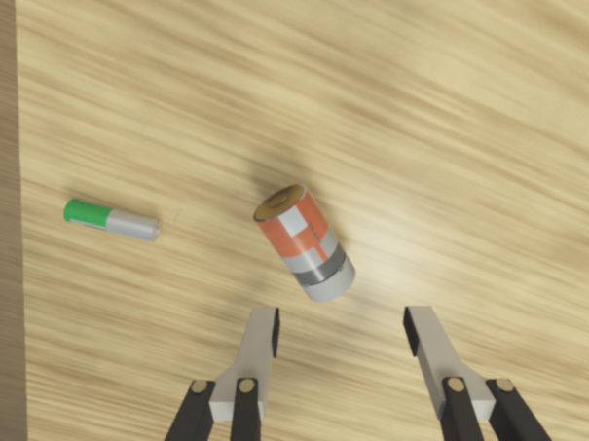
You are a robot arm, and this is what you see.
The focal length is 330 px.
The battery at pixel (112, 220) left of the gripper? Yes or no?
Yes.

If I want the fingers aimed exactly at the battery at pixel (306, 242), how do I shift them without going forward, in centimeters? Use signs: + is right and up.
(-1.6, 1.3)

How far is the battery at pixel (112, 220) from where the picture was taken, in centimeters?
18.8

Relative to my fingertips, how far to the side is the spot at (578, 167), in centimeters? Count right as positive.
13.0

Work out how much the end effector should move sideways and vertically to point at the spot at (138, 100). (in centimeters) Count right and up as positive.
(-10.1, 7.8)

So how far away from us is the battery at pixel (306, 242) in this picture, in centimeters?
16.8

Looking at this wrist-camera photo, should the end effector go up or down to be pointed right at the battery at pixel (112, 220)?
up

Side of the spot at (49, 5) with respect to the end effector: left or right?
left

